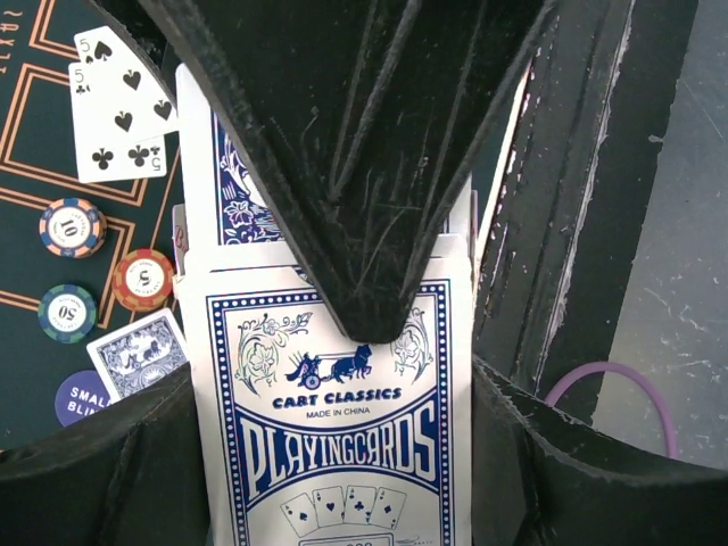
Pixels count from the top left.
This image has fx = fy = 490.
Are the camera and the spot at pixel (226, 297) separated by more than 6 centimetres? Yes
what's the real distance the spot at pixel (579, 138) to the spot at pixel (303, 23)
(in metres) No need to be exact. 0.35 metres
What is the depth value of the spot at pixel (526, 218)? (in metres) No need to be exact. 0.37 metres
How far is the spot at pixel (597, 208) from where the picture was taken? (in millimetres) 366 millimetres
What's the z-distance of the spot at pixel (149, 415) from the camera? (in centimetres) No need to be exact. 9 centimetres
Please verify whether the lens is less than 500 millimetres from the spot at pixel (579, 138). Yes
